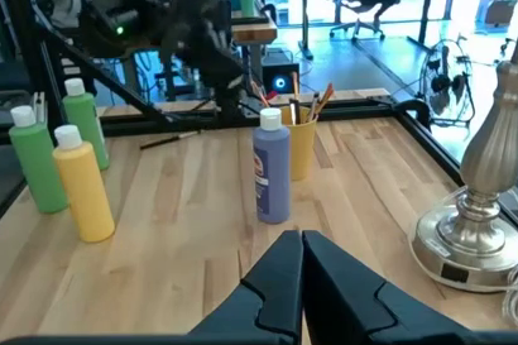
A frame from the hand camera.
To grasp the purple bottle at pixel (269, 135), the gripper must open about 0.046 metres.
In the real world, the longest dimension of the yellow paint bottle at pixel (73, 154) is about 0.163 metres.
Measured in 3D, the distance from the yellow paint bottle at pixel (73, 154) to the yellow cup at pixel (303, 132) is 0.327 metres.
